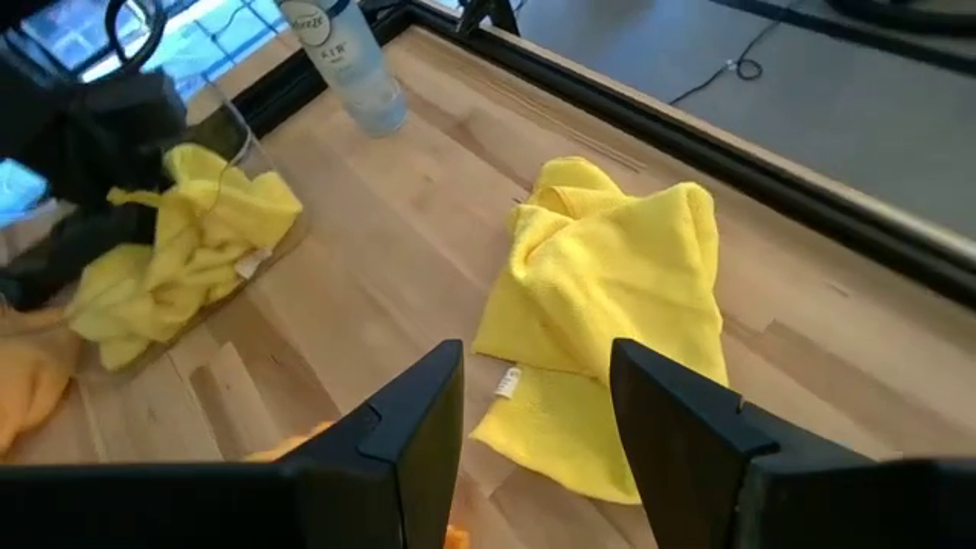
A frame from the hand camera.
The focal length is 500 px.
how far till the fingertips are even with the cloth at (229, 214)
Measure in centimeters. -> About 28.9 cm along the axis.
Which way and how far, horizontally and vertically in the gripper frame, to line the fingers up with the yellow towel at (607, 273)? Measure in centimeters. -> It's 6.1 cm to the right and 5.6 cm down.
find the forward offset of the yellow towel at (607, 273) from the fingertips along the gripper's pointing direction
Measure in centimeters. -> About 20.5 cm along the axis.
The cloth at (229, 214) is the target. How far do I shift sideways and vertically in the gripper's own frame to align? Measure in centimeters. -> The in-plane displacement from the gripper axis to the cloth at (229, 214) amounts to 22.5 cm to the left and 3.6 cm down.
